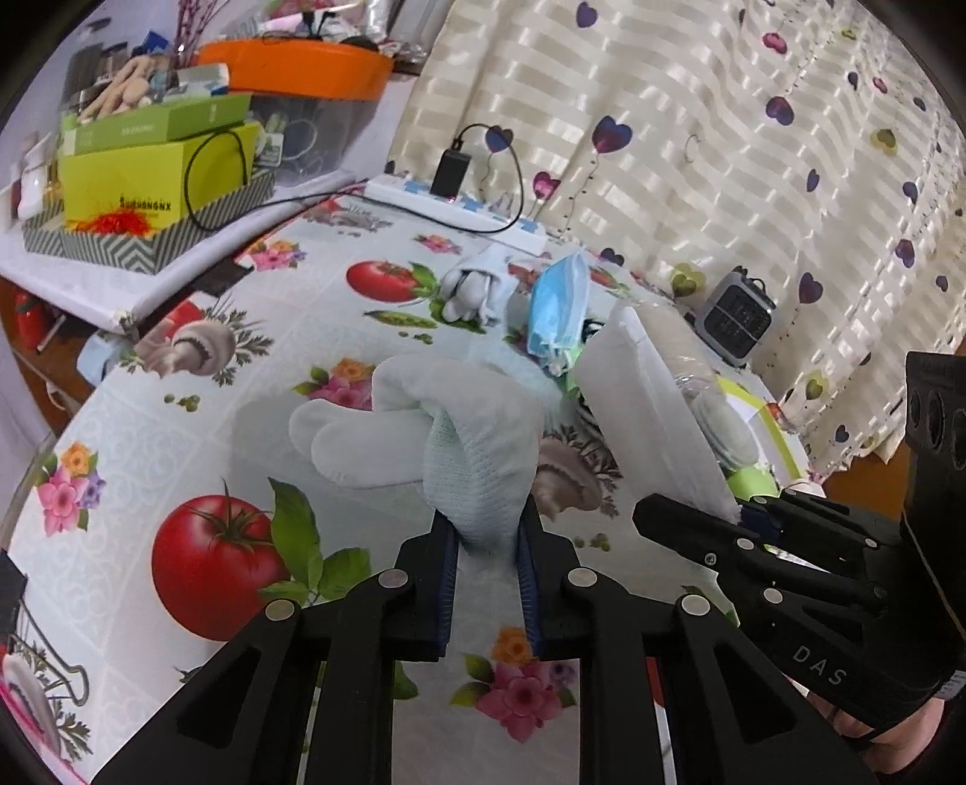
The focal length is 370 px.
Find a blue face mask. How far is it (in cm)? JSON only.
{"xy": [558, 301], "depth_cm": 24.2}
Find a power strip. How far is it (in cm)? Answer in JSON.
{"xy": [468, 214], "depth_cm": 40.0}
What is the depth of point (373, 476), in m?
0.12
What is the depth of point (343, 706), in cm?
4.2
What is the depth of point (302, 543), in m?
0.13
